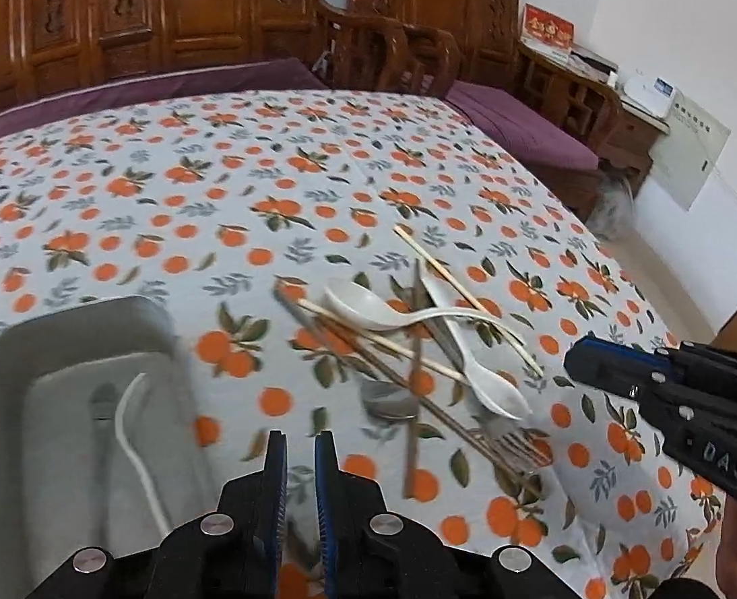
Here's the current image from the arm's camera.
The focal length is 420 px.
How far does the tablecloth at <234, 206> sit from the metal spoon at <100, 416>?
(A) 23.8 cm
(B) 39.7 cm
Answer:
A
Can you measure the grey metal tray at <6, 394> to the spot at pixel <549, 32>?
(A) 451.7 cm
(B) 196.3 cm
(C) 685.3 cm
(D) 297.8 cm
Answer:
B
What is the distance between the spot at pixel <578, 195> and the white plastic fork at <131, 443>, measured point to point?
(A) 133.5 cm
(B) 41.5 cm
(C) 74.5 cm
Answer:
A
